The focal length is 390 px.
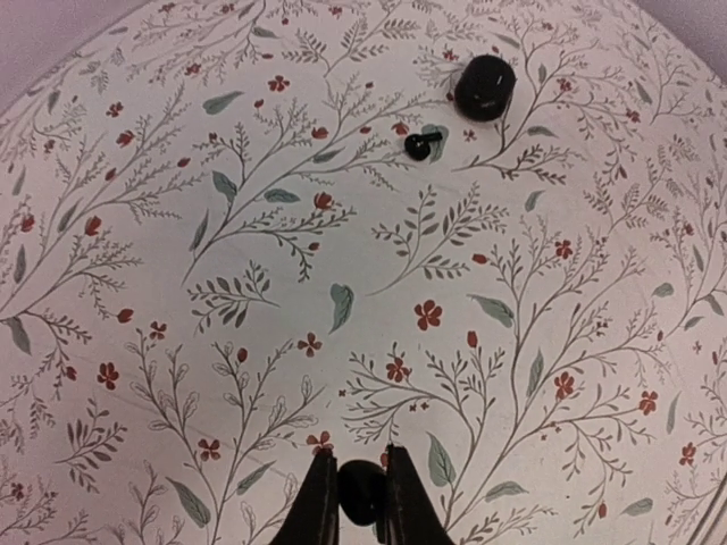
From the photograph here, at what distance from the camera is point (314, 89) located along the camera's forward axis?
0.871 ft

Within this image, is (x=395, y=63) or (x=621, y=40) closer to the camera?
(x=395, y=63)

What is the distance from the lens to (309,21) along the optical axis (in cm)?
29.3

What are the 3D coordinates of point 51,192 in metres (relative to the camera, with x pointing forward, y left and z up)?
(0.234, 0.242, 0.059)

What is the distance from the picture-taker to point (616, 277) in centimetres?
22.7

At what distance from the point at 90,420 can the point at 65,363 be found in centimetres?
4.2

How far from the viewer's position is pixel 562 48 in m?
0.30

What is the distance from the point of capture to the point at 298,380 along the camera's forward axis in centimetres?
20.2

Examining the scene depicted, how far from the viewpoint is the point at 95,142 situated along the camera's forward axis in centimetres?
24.9

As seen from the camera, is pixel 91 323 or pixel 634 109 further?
pixel 634 109

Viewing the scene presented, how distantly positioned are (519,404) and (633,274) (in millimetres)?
129

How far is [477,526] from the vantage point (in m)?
0.18

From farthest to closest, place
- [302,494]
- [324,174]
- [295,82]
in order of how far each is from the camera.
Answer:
[295,82]
[324,174]
[302,494]

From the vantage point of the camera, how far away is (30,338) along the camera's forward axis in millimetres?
199

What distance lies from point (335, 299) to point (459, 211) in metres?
0.10

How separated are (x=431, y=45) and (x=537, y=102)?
10.0cm

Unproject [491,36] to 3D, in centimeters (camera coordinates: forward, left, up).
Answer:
(29.6, -11.9, 20.9)

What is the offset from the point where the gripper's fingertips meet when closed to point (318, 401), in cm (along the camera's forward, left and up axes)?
(10.5, 2.3, -2.0)

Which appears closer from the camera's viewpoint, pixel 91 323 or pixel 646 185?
pixel 91 323

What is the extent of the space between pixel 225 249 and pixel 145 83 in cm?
18.1

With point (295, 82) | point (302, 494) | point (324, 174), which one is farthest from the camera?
point (295, 82)

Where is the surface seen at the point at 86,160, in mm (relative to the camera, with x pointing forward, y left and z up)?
(244, 213, 83)

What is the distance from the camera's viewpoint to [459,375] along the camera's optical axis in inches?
8.09

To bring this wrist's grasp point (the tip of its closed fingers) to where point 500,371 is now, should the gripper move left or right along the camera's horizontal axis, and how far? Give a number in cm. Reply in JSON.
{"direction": "right", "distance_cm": 8.0}

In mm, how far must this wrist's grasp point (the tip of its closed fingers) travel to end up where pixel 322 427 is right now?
108

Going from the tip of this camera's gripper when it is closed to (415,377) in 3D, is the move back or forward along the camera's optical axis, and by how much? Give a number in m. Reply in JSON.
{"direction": "forward", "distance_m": 0.111}

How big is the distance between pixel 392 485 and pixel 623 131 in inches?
13.36
